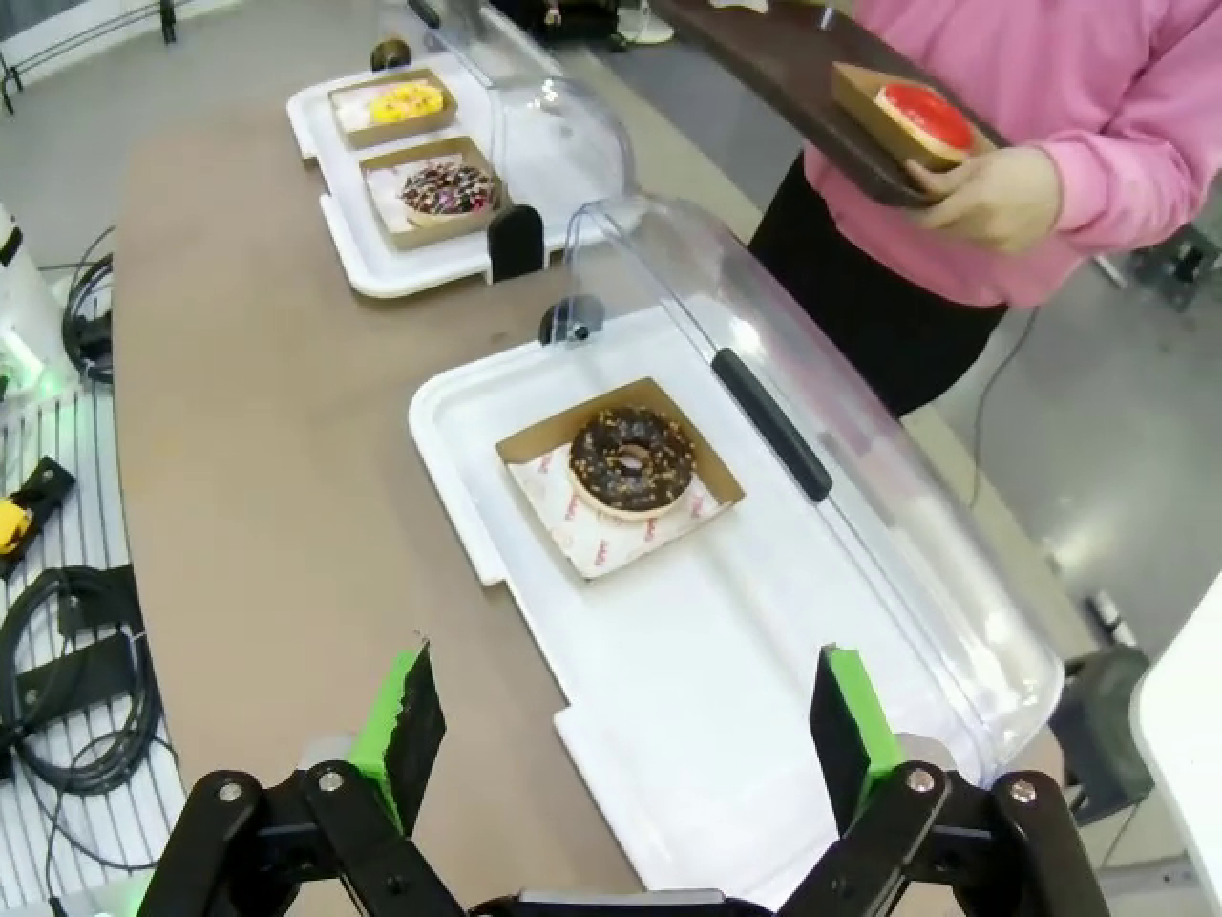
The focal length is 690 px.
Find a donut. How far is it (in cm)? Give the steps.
Position in the image: (631, 457)
Endpoints: (569, 463), (694, 463)
Apparent size = 694 - 569 = 125 px
Real size ≈ 9.3 cm
Depth = focal length × real size / apparent size = 690 × 9.3 / 125 = 51.3 cm
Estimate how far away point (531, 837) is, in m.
0.394
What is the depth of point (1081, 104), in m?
0.414
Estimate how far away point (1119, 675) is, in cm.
102.1
